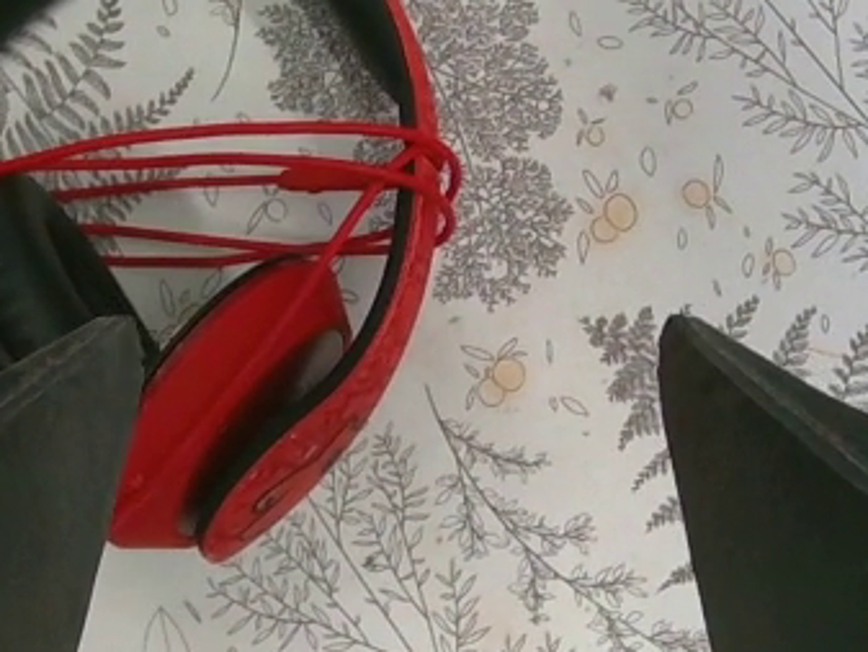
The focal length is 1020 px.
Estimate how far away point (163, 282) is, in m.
0.307
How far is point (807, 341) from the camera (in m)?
0.307
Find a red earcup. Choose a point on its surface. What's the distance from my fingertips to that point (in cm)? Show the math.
Where the fingertips would meet: pixel (395, 342), depth ≈ 14.9 cm
Red earcup: pixel (189, 431), depth ≈ 22.8 cm
Forward = object depth - fingertip depth = 22.8 - 14.9 = 7.9 cm
Right of the fingertips ≈ -4.7 cm
Down from the fingertips ≈ 3.0 cm
Straight-line distance = sqrt(forward^2 + right^2 + down^2) = sqrt(7.9^2 + (-4.7)^2 + 3.0^2) = 9.7 cm
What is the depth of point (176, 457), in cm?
22.6
